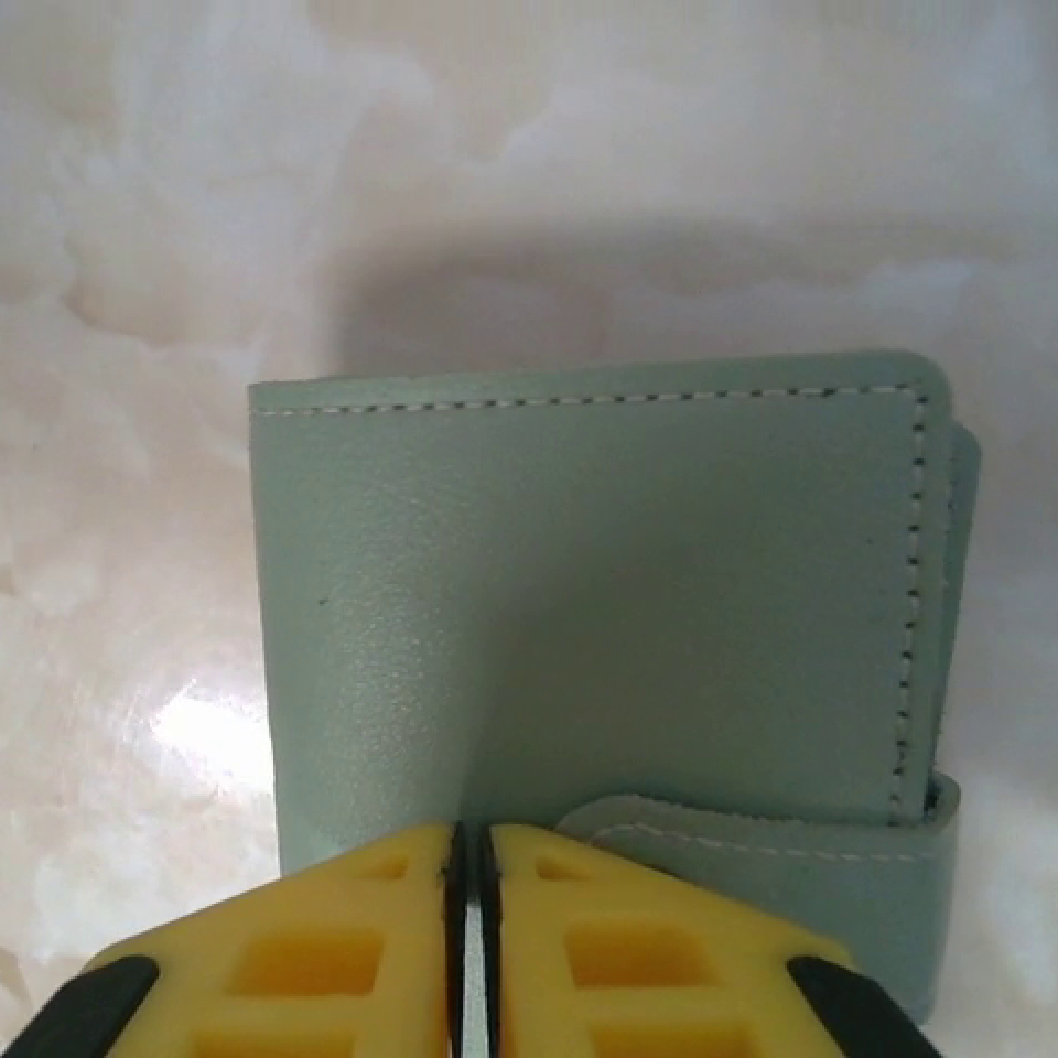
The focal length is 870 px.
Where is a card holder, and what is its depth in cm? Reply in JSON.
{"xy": [633, 607], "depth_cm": 8.5}
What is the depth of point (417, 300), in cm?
10.7
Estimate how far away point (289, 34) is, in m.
0.103
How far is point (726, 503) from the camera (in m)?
0.081
